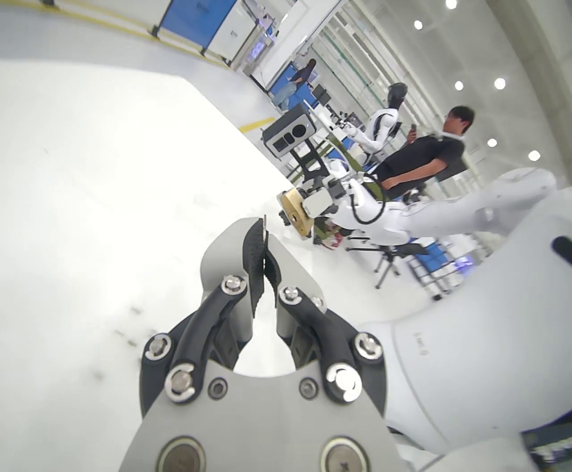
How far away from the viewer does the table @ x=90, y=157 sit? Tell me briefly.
I'd say 25.3 centimeters.
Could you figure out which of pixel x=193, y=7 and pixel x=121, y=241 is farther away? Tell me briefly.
I think pixel x=193, y=7.
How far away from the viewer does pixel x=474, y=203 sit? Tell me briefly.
Close to 44.2 centimeters.
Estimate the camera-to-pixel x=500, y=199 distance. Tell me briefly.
It's about 39.7 centimeters away.
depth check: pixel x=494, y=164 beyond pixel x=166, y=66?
yep
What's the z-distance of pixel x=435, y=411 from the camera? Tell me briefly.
It's 28.4 centimeters away.
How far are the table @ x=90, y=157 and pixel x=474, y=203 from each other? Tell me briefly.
Looks like 69.6 centimeters.
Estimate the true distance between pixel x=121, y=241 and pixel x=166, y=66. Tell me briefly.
About 299.2 centimeters apart.
